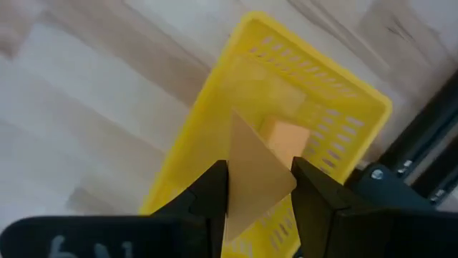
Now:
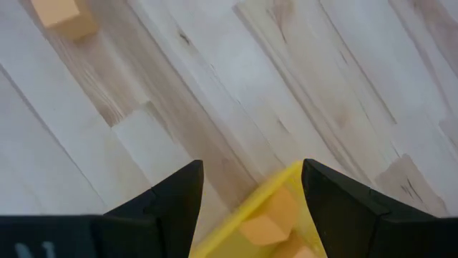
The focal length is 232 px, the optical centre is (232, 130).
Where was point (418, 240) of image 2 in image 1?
on the gripper
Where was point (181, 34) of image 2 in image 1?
out of view
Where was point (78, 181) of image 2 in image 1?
[12, 133]
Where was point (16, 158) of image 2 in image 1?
out of view
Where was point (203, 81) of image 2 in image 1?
out of view
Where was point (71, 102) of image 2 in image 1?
out of view
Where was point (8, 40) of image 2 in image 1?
out of view
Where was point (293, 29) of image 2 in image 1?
out of view
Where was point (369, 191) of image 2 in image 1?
on the gripper
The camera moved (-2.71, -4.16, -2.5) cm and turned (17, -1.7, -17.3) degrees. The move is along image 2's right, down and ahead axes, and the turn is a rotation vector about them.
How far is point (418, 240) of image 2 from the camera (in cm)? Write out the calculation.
In image 1: it moves with the camera, so can't triangulate
Depth by eye ≈ 4.7 cm
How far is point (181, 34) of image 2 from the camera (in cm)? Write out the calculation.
In image 1: out of view, so can't triangulate
Depth by eye ≈ 21.2 cm
